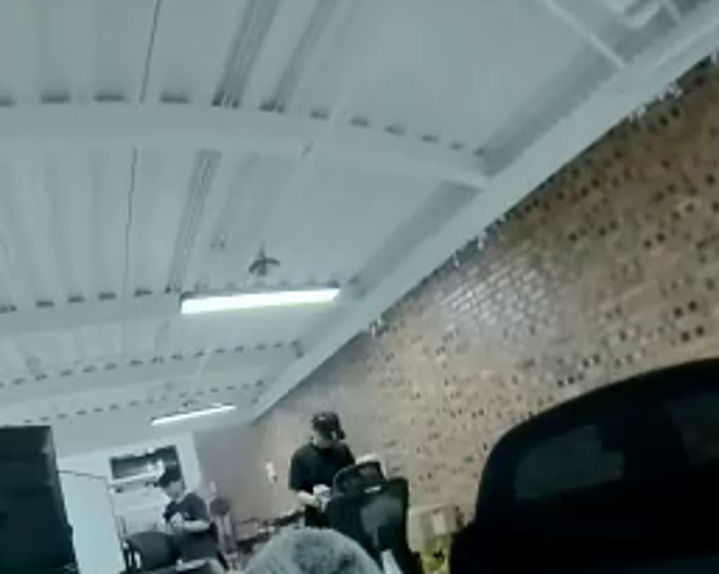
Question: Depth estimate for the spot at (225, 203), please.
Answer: 249.1 cm

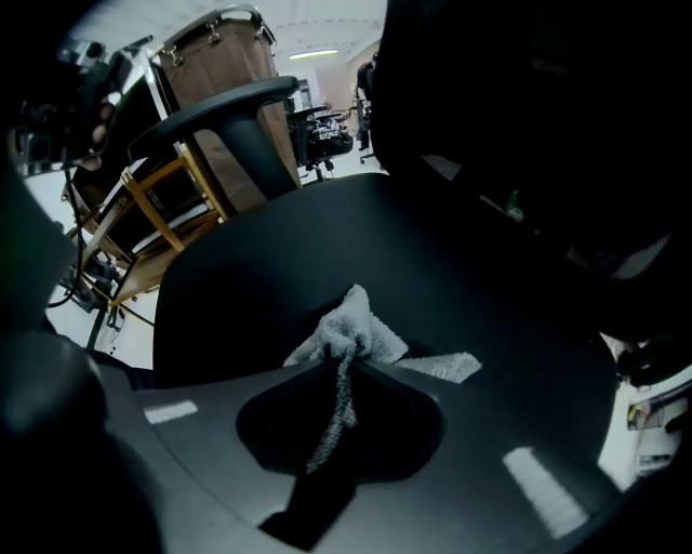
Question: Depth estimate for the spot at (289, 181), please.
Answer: 26.1 cm

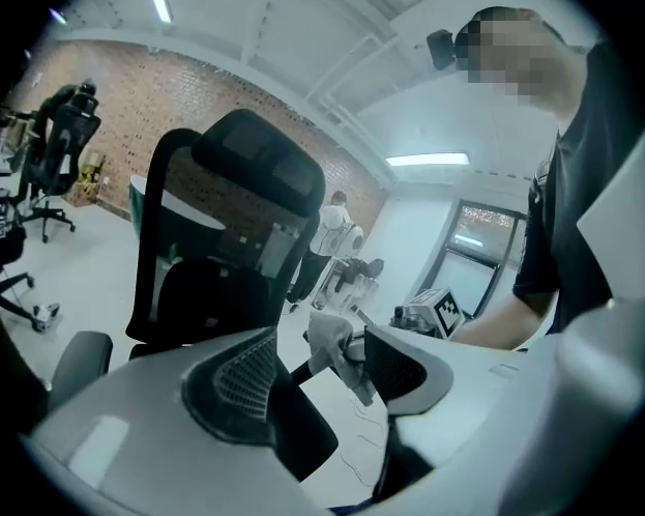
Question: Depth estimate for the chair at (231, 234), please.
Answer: 37.4 cm

